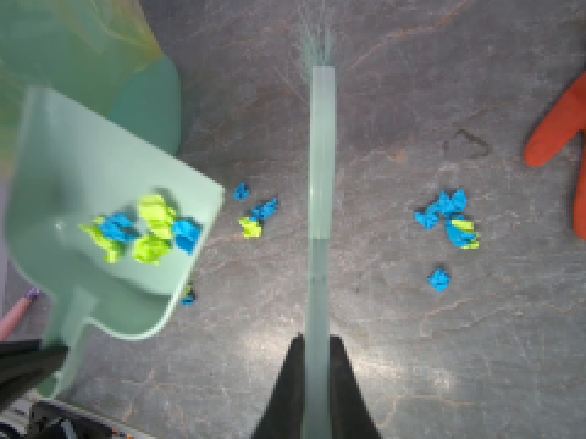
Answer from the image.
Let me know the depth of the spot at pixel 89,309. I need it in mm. 201
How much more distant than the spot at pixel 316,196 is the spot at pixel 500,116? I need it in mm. 158
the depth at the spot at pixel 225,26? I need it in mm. 400
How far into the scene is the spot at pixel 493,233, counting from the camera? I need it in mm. 252
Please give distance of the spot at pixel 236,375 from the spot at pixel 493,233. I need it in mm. 372
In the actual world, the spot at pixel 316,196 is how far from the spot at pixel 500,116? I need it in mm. 291
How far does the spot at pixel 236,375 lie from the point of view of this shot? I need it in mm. 365
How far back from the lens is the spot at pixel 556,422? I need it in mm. 227
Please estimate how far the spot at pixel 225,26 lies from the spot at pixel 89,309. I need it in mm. 409
